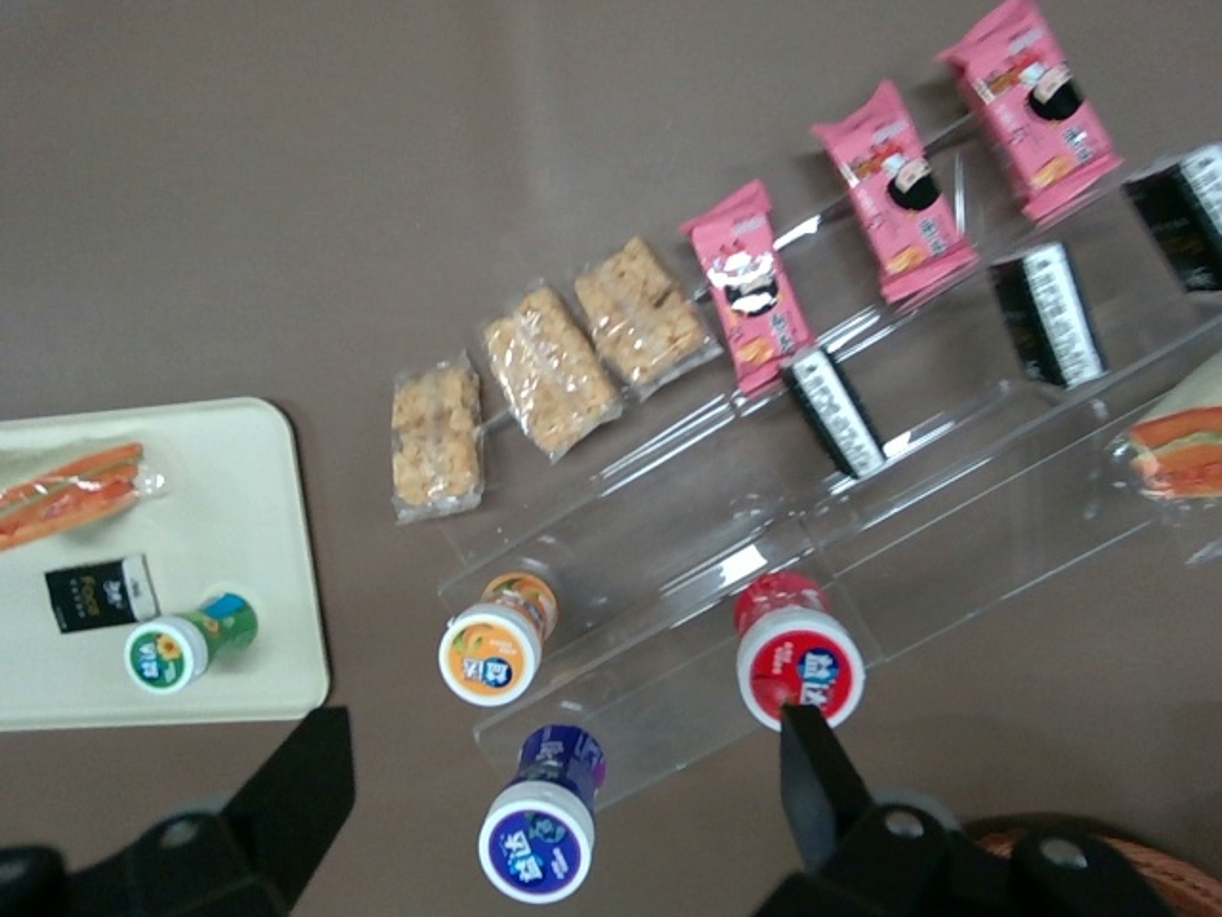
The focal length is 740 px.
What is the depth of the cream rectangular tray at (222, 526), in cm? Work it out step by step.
Actual span: about 27.3 cm
Edge pixels: (152, 407), (165, 722)
Apparent span = sqrt((165 - 152)^2 + (722 - 407)^2) = 315 px
Distance from the camera = focal length * actual span / apparent span = 740 * 27.3 / 315 = 64.1 cm
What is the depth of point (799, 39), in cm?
50.8
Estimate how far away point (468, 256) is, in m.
0.554
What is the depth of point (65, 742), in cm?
64.7
